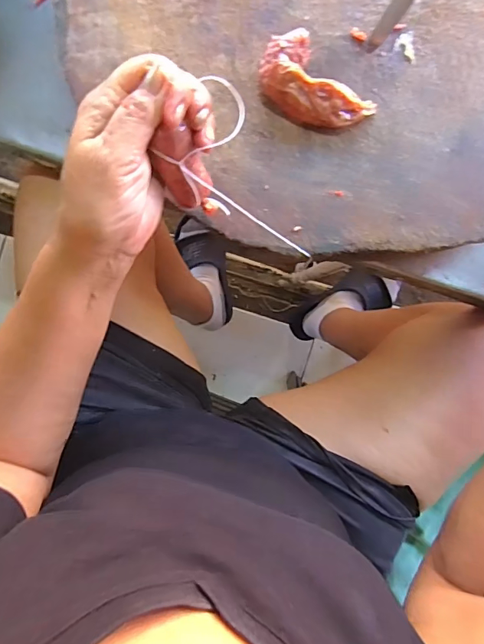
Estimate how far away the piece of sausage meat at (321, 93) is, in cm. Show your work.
Opposite edges: (271, 36), (354, 124)
Physical size ≈ 9.1 cm
Size in the image = √((354 − 271)² + (124 − 36)²) = 121 px
Focal length ≈ 440 px
Distance from the camera = focal length × physical size / size in the image = 440 × 9.1 / 121 = 33.1 cm
